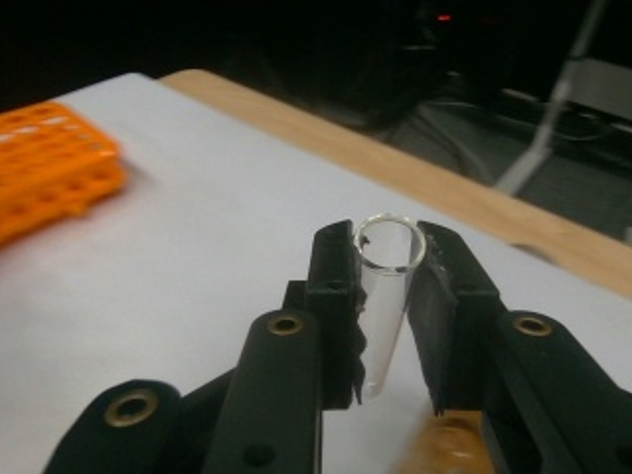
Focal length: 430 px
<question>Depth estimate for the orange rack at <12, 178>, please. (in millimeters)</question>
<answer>About 340 millimetres.</answer>
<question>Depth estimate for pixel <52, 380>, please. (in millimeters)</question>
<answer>About 268 millimetres.</answer>
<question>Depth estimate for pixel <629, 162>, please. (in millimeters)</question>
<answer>About 1614 millimetres.</answer>
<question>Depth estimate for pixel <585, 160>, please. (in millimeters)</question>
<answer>About 1616 millimetres.</answer>
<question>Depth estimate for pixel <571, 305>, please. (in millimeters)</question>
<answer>About 312 millimetres.</answer>
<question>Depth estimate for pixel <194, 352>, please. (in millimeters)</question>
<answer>About 282 millimetres.</answer>
